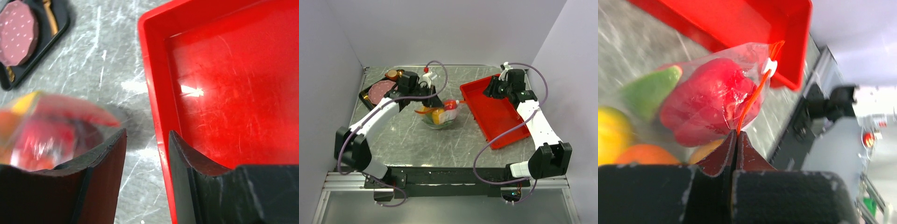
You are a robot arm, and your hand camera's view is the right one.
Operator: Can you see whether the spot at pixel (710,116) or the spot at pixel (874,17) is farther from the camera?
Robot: spot at pixel (874,17)
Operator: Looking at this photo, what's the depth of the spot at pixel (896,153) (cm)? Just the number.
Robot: 109.8
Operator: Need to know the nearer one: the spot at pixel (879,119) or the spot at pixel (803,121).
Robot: spot at pixel (803,121)
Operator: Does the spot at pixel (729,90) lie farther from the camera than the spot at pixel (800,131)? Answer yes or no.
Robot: No
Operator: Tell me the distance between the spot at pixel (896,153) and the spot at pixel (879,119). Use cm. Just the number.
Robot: 54.8
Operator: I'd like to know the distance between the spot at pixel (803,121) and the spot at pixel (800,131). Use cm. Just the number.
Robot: 3.5
